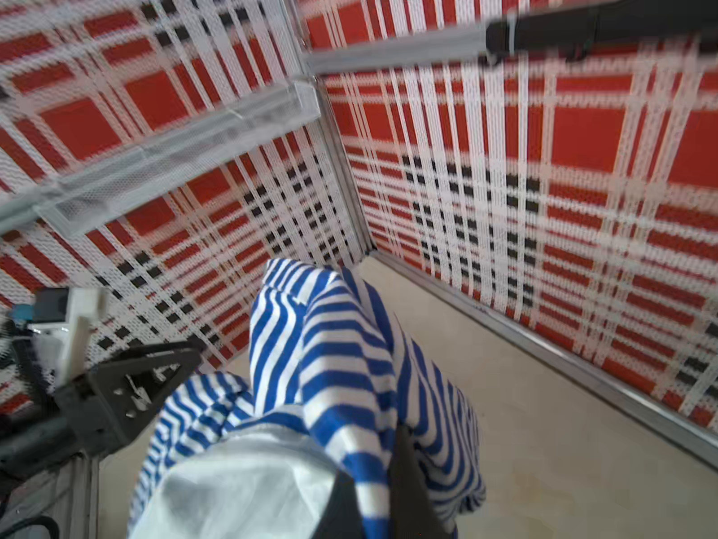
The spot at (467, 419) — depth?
13.5 cm
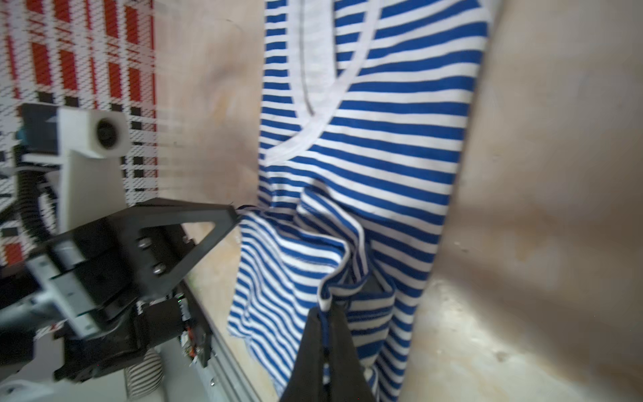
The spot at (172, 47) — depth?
40.3 cm
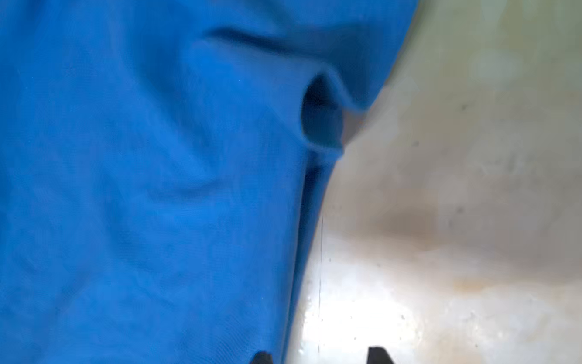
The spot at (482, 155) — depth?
11.5 cm
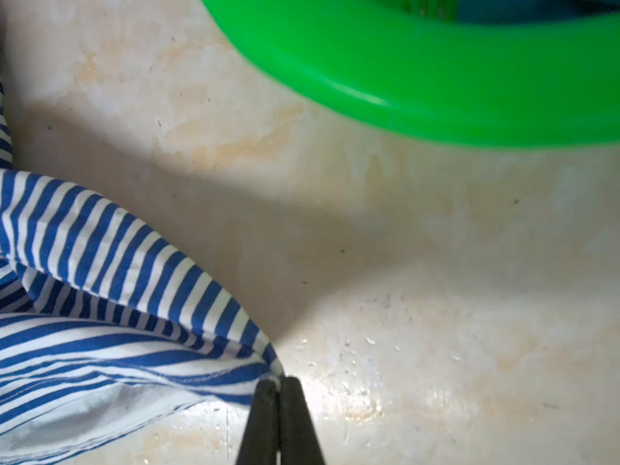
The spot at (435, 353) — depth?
14.2 cm
